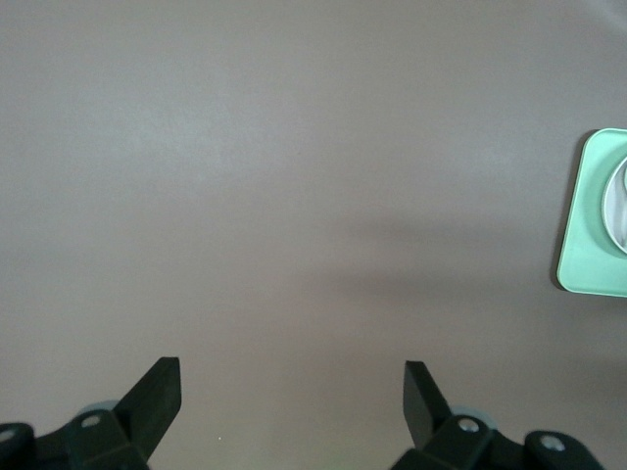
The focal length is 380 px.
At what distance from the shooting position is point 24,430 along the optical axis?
0.103m

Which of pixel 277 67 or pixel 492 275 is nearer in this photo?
pixel 277 67

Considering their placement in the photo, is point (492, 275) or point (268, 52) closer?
point (268, 52)

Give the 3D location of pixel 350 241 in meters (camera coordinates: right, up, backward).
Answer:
(0.054, -0.003, -0.616)

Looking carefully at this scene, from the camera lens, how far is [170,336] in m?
0.635

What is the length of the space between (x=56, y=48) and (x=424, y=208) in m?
0.611

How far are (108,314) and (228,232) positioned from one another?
9.72 inches

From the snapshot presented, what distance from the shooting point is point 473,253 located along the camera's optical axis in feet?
2.045

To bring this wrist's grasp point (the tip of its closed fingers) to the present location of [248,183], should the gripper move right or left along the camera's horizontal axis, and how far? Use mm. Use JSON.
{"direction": "left", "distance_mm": 97}

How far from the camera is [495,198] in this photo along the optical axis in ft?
2.002

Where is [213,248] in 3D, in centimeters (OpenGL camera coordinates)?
(-16.7, -1.5, -61.3)

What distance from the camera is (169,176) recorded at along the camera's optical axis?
0.594 metres

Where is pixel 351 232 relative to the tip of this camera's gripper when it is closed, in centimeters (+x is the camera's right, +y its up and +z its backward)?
(6.6, 7.3, -44.9)

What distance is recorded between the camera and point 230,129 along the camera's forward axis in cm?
58.5

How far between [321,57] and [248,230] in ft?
0.949

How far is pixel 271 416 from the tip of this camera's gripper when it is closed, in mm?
559

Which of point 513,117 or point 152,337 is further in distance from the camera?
point 152,337

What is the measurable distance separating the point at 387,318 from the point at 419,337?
6.6 cm

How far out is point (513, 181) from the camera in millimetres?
607

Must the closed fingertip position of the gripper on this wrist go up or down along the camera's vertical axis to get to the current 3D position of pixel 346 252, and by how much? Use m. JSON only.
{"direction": "up", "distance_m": 0.041}

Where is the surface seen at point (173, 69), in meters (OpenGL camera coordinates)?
(-0.216, 0.257, -0.570)

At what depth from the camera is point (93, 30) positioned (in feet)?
1.835

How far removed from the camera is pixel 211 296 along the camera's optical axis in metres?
0.625

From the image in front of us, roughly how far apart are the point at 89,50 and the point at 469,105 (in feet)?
1.914

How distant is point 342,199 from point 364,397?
34.5 cm
